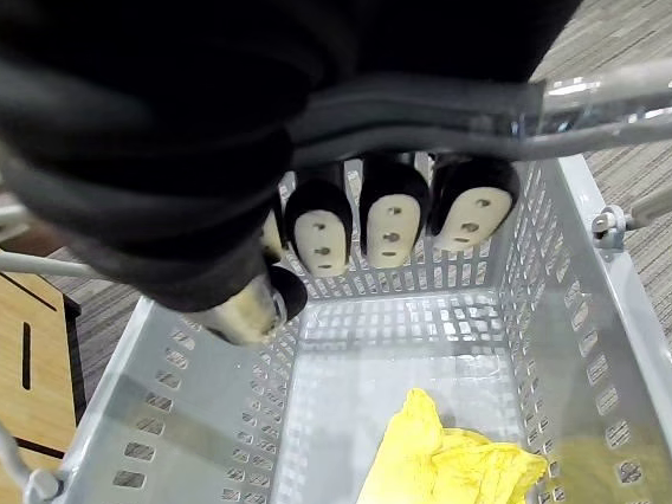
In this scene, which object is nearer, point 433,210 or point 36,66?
point 36,66

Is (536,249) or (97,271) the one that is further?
(536,249)

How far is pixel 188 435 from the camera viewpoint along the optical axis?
210mm

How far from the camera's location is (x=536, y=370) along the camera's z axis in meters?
0.226

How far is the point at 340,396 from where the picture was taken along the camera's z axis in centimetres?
32.4

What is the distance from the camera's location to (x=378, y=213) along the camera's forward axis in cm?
8.9

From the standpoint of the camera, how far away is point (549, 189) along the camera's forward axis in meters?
0.191

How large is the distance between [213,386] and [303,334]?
14.3 cm

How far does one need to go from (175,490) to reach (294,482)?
4.94 inches

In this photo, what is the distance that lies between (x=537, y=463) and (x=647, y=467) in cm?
11.9

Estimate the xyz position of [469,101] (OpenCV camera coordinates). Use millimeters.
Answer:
(24, -27, 69)

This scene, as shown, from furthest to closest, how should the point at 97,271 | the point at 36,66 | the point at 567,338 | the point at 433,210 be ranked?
the point at 567,338
the point at 433,210
the point at 97,271
the point at 36,66

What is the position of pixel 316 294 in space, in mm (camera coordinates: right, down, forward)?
(-21, 45, 379)

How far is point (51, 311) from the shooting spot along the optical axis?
869 millimetres

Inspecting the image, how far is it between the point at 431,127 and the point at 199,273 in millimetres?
52

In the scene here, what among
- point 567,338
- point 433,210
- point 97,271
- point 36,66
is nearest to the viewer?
point 36,66

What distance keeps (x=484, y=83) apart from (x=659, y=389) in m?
0.112

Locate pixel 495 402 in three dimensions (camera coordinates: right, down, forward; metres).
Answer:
(0.139, 0.132, 0.309)

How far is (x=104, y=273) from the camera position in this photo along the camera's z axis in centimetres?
6.1

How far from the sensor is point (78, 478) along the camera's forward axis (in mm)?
143

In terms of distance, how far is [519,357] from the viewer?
26.5 centimetres

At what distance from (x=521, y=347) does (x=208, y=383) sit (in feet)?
0.731

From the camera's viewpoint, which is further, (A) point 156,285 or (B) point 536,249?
(B) point 536,249
